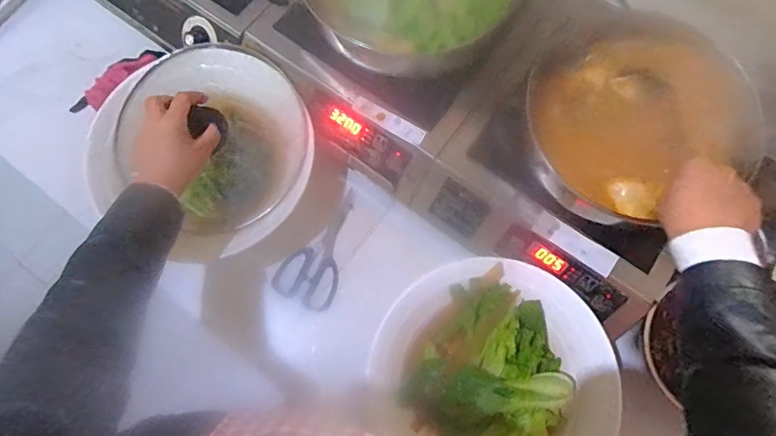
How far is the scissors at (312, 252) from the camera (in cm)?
69.6
